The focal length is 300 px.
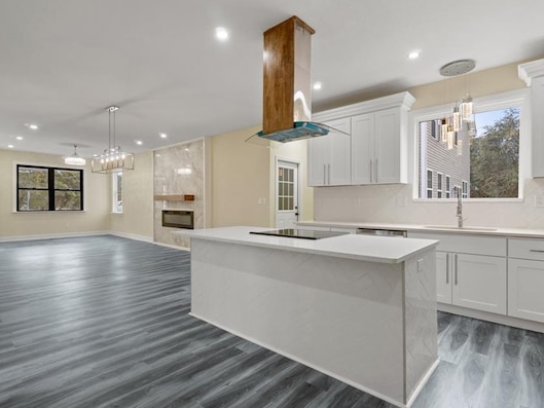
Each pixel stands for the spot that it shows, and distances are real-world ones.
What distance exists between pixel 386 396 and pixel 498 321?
1910 mm

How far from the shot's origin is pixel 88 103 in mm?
4654

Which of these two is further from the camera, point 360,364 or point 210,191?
point 210,191

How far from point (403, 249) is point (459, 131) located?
86.2 inches

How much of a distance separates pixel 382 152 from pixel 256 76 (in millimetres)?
1905

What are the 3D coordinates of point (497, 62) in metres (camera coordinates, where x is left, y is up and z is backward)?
(-2.49, 1.57, -3.27)

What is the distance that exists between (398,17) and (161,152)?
7.34 metres

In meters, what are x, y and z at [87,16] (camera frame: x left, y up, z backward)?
(1.55, 1.57, -2.50)

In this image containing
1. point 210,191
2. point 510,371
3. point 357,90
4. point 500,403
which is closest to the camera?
point 500,403

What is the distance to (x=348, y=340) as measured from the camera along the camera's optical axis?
79.5 inches

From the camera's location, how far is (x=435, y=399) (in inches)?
72.5

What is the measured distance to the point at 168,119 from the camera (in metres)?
5.66

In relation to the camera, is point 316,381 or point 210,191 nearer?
point 316,381

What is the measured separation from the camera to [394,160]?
3856 millimetres

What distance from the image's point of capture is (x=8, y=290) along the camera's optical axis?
4048 mm

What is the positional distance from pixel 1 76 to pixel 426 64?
5.06 meters

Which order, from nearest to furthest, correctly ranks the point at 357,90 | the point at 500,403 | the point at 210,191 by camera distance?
the point at 500,403
the point at 357,90
the point at 210,191

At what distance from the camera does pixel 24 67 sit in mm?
3410

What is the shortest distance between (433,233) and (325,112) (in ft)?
7.38

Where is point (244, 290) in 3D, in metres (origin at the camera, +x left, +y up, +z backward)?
(0.25, -0.78, -2.70)

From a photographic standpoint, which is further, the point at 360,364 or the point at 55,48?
the point at 55,48

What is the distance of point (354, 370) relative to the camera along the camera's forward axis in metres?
2.00

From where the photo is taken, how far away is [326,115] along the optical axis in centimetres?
440
